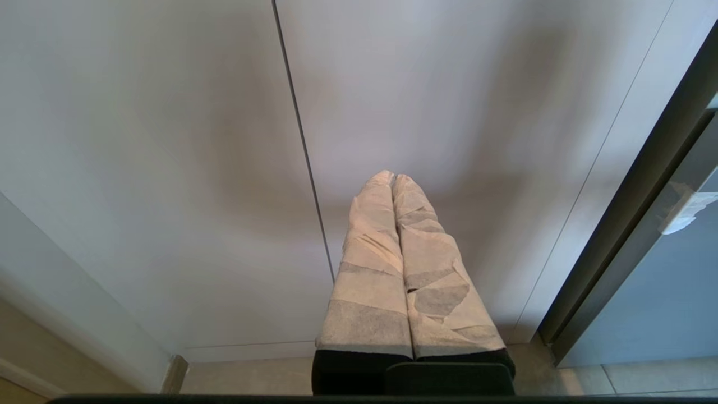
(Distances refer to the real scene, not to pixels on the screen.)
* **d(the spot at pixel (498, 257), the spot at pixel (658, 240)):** 26.5 centimeters
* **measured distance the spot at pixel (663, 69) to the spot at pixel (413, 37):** 34.2 centimeters
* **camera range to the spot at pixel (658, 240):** 59.6 centimeters
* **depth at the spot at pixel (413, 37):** 42.2 centimeters
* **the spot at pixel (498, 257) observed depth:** 75.2 centimeters
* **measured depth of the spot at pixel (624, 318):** 80.1 centimeters
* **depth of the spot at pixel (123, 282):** 71.4 centimeters
